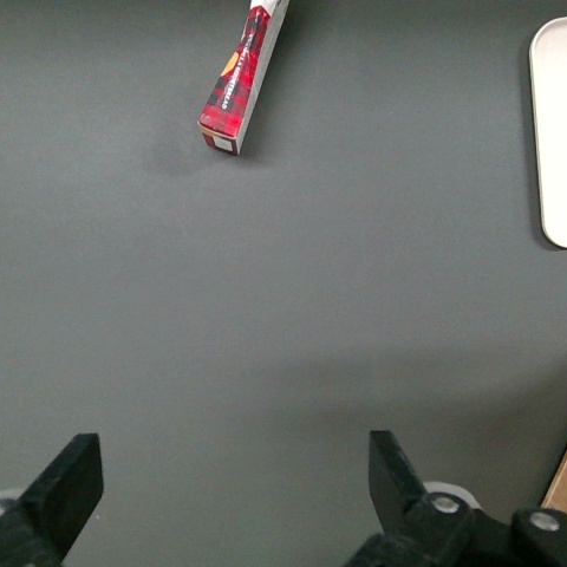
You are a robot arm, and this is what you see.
How far past the fingertips, in the pointing direction, is the box seen at (x=242, y=80)? Report lengths in centimeters.
31.6
Per the end effector's camera, does it need to go up or down to point at the box seen at (x=242, y=80)?
up
